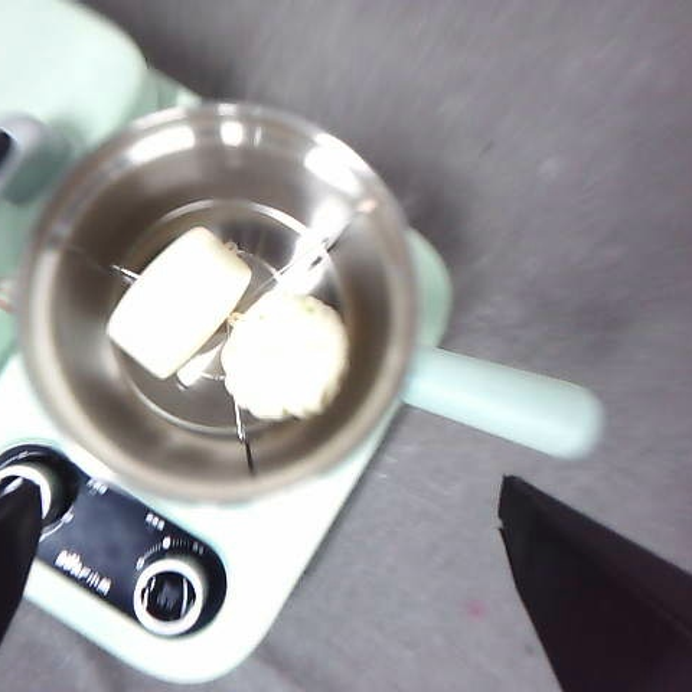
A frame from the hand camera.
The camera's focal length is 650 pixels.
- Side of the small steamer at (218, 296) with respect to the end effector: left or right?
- left
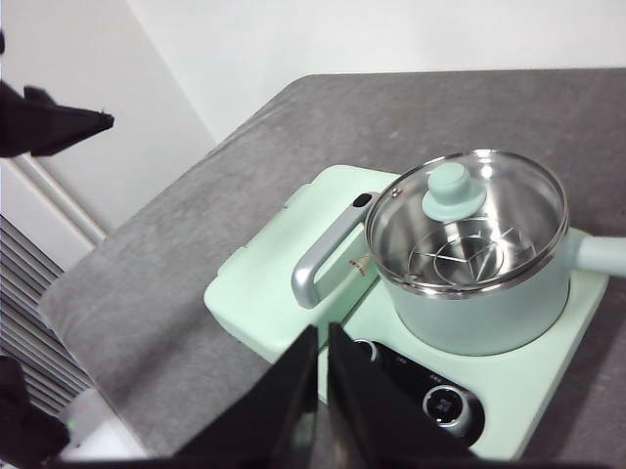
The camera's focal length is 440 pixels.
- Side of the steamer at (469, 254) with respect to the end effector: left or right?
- right
